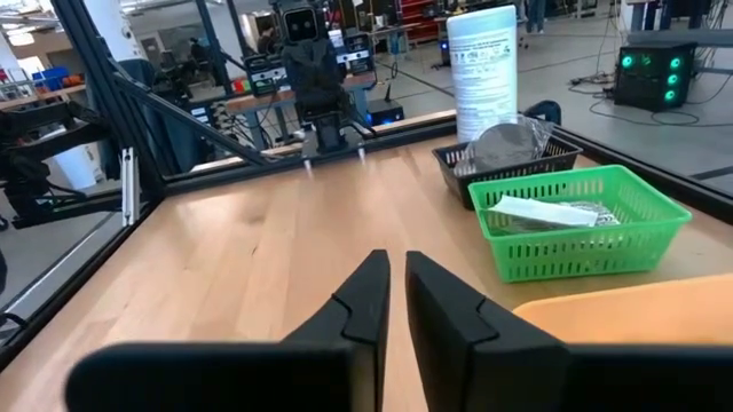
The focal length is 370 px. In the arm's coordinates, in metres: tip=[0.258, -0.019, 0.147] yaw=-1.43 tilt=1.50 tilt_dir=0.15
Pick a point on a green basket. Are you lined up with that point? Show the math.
Green basket: pixel (622, 247)
Spot straight below the gripper: below the picture
Offset right in the picture ~ 0.176 m
Offset up in the picture ~ 0.166 m
Picture right, in the arm's axes = (cos(yaw), sin(yaw)) = (cos(-1.43), sin(-1.43)) = (0.140, -0.990)
Picture up, in the arm's axes = (-sin(yaw), cos(yaw)) = (0.990, 0.140)
Move = offset right * picture right + offset up * picture up = 0.176 * (0.140, -0.990) + 0.166 * (0.990, 0.140) = (0.189, -0.151) m
Goal = tip + move = (0.258, -0.019) + (0.189, -0.151) = (0.447, -0.170) m
Length of the move = sqrt(0.189**2 + (-0.151)**2) = 0.242 m
Lined up (within 0.02 m)? 0.242 >= 0.02, so no
